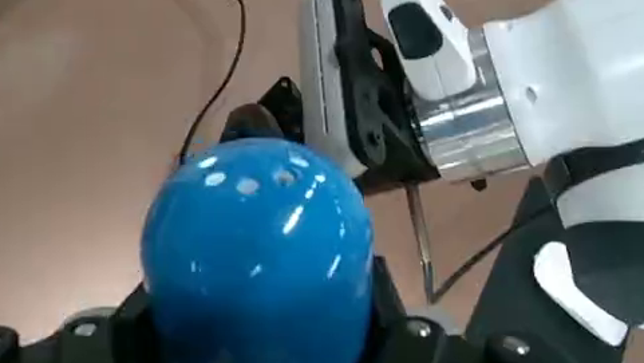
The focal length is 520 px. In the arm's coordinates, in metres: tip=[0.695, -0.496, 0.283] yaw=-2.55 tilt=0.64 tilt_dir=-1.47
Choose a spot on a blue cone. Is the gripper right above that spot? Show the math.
Blue cone: at (259, 251)
Spot straight below the gripper: (274, 276)
Gap right in the picture ≈ -0.018 m
Gap up in the picture ≈ -0.001 m
Picture right, in the arm's axes = (cos(yaw), sin(yaw)) = (cos(-2.55), sin(-2.55)) = (-0.830, -0.558)
Picture up, in the arm's axes = (-sin(yaw), cos(yaw)) = (0.558, -0.830)
Move = gap right * picture right + gap up * picture up = -0.018 * (-0.830, -0.558) + (-0.001) * (0.558, -0.830) = (0.014, 0.011) m
Target = tip + move = (0.695, -0.496) + (0.014, 0.011) = (0.709, -0.485) m
Distance to move = sqrt(0.014^2 + 0.011^2) = 0.018 m
Lined up (within 0.02 m)? 0.018 < 0.02, so yes
